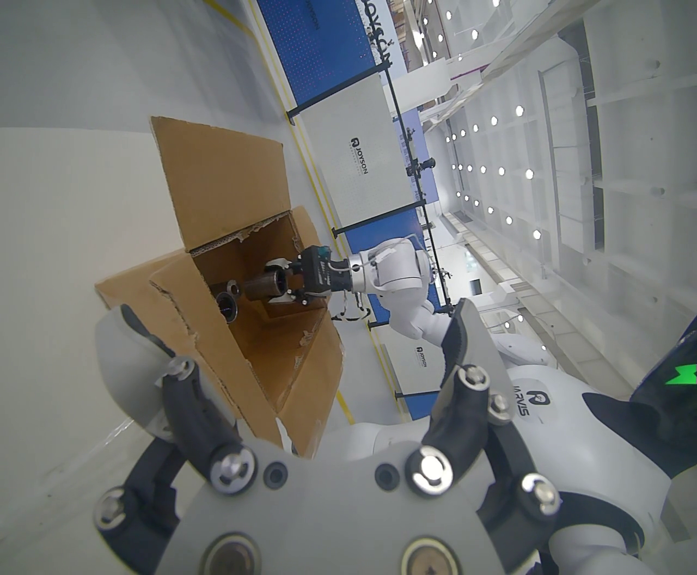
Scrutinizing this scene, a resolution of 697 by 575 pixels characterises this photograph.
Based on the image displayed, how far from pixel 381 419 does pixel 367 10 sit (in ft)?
14.557

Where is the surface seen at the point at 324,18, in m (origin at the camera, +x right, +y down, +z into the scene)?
(-0.077, -2.613, 2.329)

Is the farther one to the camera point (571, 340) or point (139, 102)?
point (571, 340)

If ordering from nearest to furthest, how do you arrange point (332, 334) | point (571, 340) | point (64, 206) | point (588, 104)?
point (64, 206), point (332, 334), point (588, 104), point (571, 340)

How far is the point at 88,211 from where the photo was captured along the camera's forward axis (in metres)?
0.315

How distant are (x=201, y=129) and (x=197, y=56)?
2.035m

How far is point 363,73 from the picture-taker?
2.485 metres

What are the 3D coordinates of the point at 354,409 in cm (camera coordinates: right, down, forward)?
(21.7, 120.0, 265.3)

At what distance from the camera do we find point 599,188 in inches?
161.69

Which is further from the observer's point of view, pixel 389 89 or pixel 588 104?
pixel 588 104

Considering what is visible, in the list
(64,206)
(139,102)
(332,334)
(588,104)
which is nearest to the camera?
(64,206)

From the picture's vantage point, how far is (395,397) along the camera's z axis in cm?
408.7

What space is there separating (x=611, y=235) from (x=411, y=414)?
446.5 cm

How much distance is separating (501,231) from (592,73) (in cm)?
379.8

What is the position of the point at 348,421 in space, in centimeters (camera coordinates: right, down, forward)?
(14.7, 123.9, 249.2)

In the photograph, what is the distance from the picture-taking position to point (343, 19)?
7.564ft

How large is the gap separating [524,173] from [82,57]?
7.185 metres

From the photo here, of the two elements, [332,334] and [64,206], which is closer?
[64,206]

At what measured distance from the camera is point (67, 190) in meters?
0.296

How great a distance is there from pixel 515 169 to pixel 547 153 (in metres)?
0.967

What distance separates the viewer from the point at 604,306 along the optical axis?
454.6 centimetres

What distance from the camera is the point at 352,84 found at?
2.548 meters

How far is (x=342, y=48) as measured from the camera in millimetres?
2423
